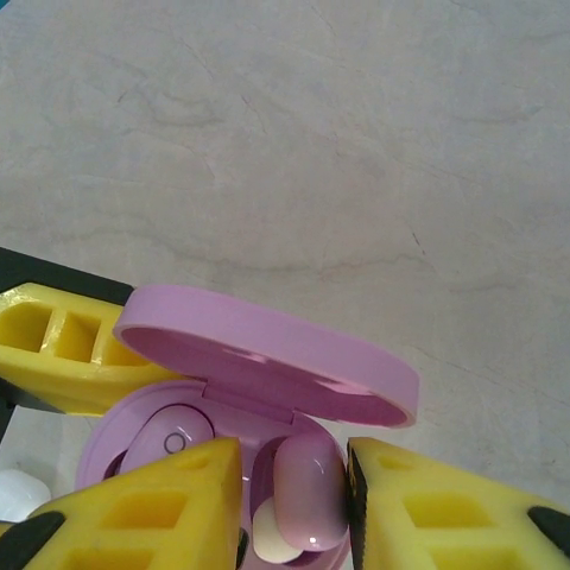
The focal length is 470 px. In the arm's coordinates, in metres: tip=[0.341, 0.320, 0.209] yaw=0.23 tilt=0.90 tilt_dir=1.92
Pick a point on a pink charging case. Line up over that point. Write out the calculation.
Pink charging case: pixel (249, 385)
Spot straight below the gripper: (292, 462)
Error right in the image ≈ -0.010 m
Error up in the image ≈ 0.017 m
Image right, in the arm's axes = (cos(yaw), sin(yaw)) = (cos(0.23), sin(0.23)) = (0.974, 0.228)
Image up, in the arm's axes = (-sin(yaw), cos(yaw)) = (-0.228, 0.974)
Move = error right × image right + error up × image up = -0.010 × (0.974, 0.228) + 0.017 × (-0.228, 0.974) = (-0.014, 0.014) m
Goal = tip + move = (0.341, 0.320) + (-0.014, 0.014) = (0.327, 0.334) m
Distance to move = √((-0.014)² + 0.014²) = 0.01980 m
Lined up already (within 0.02 m)? 0.01980 < 0.02, so yes
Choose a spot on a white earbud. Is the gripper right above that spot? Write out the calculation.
White earbud: pixel (271, 546)
Spot straight below the gripper: (292, 462)
Error right in the image ≈ -0.005 m
Error up in the image ≈ -0.015 m
Image right, in the arm's axes = (cos(yaw), sin(yaw)) = (cos(0.23), sin(0.23)) = (0.974, 0.228)
Image up, in the arm's axes = (-sin(yaw), cos(yaw)) = (-0.228, 0.974)
Move = error right × image right + error up × image up = -0.005 × (0.974, 0.228) + (-0.015) × (-0.228, 0.974) = (-0.001, -0.016) m
Goal = tip + move = (0.341, 0.320) + (-0.001, -0.016) = (0.340, 0.304) m
Distance to move = √((-0.001)² + (-0.016)²) = 0.016 m
Lined up (within 0.02 m)? 0.016 < 0.02, so yes
